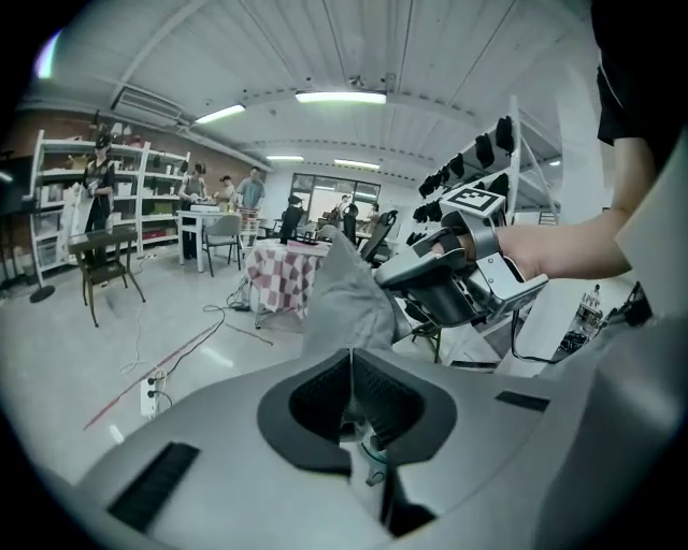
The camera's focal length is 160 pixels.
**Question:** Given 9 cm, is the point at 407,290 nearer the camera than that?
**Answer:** no

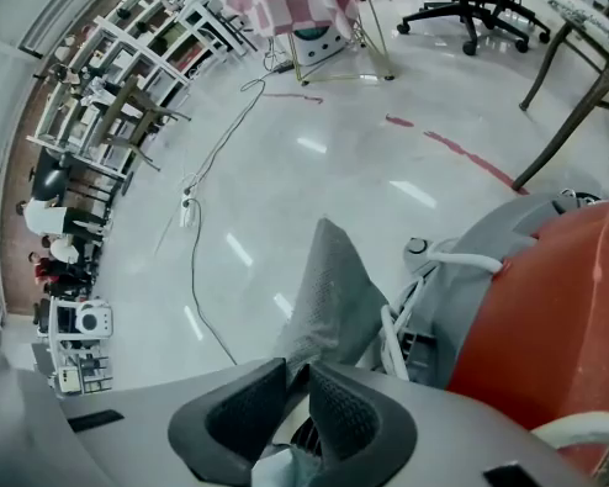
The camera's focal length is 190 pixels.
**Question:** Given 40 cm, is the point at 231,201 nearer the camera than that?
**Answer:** no

